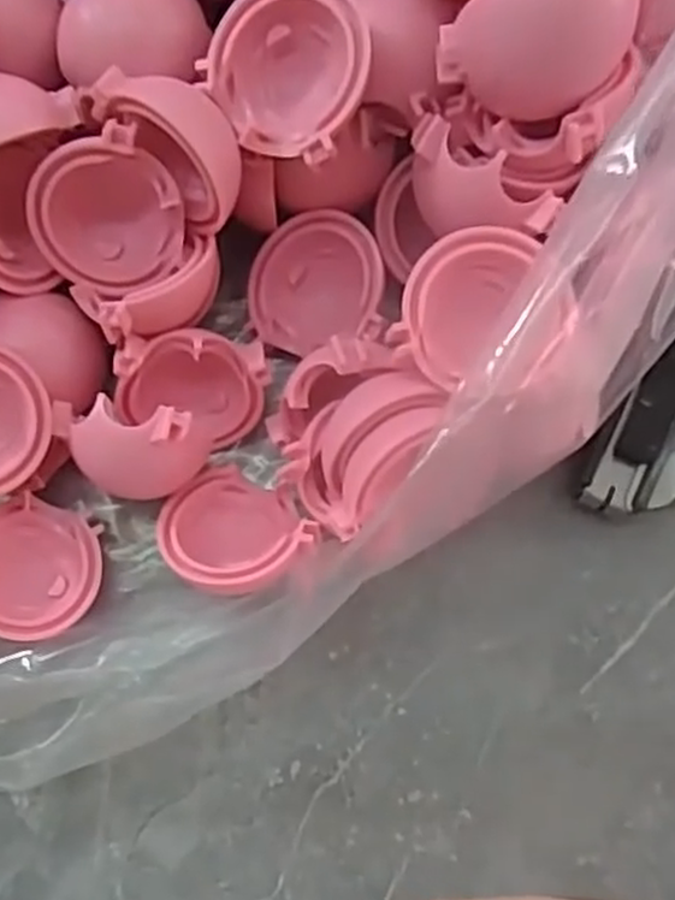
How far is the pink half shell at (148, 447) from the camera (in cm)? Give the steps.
Opposite edges: (68, 447), (210, 447)
Real size ≈ 2.8 cm
Apparent size = 210 - 68 = 142 px
Focal length ≈ 860 px
Depth = focal length × real size / apparent size = 860 × 2.8 / 142 = 17.0 cm
